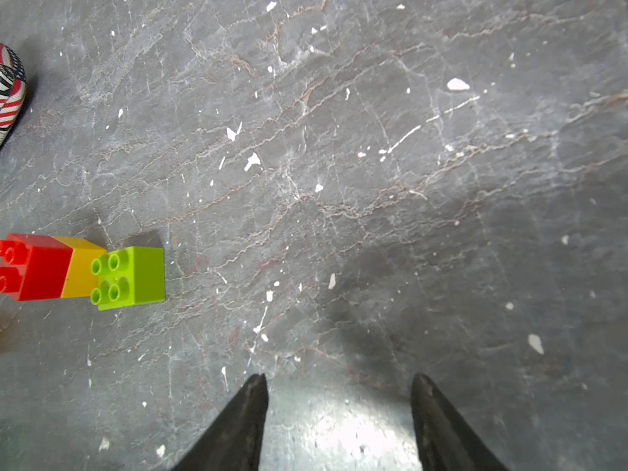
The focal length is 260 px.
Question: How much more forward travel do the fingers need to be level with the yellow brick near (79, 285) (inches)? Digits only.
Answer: 3.3

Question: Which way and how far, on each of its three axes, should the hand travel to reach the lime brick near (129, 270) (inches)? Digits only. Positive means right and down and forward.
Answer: (-4.9, -0.1, 2.5)

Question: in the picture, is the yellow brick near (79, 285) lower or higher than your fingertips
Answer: higher

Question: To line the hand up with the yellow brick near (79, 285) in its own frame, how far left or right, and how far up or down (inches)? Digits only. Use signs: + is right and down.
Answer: (-7.1, 0.8)

